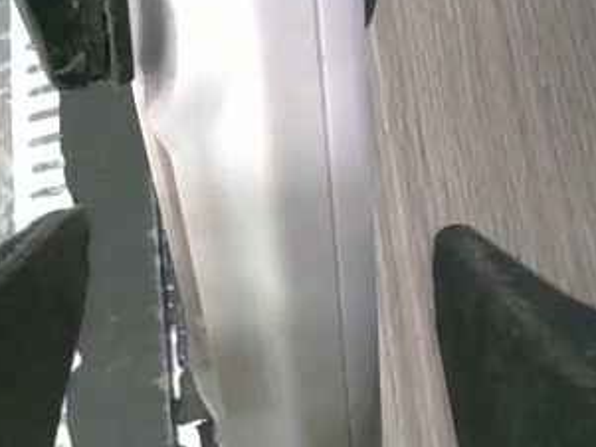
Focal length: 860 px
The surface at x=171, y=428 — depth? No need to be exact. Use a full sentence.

The z-distance from the camera to the surface at x=171, y=428 is 31 cm.

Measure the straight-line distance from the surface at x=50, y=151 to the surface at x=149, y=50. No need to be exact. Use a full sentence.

The actual distance between the surface at x=50, y=151 and the surface at x=149, y=50 is close to 28 cm.

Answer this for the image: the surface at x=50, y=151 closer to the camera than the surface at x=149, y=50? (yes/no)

no

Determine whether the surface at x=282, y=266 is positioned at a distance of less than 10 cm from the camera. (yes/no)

yes

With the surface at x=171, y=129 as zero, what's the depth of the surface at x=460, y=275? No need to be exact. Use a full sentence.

Along the viewing axis, the surface at x=460, y=275 lies beyond the surface at x=171, y=129 by 4 cm.

